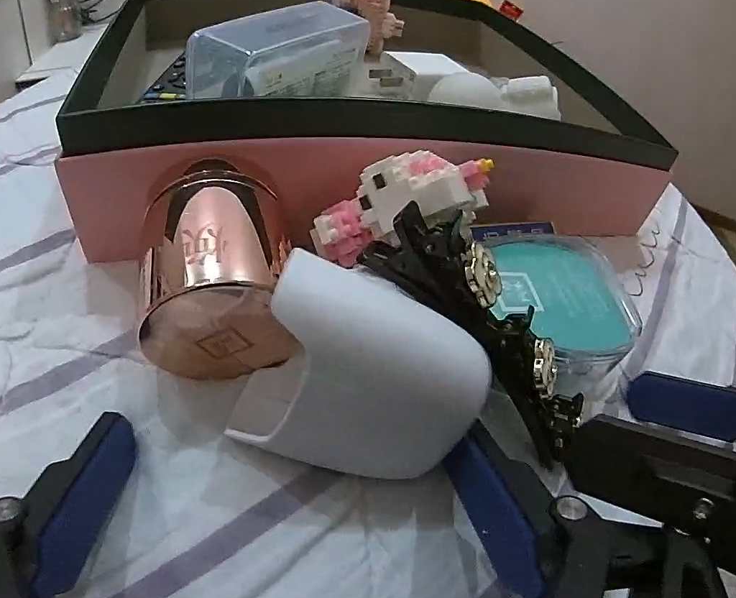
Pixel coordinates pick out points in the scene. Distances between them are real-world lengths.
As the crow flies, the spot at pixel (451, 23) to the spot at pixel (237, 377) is 348 millimetres.
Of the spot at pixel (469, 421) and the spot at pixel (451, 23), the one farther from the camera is the spot at pixel (451, 23).
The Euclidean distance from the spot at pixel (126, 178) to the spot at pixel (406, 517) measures 127 millimetres.
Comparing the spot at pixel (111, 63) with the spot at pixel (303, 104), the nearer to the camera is the spot at pixel (303, 104).
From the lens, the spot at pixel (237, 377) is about 122 millimetres away.
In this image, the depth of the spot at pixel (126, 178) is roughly 116 millimetres.
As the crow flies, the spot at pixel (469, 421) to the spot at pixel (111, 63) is 199 millimetres.
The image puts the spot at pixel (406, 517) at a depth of 108 millimetres.
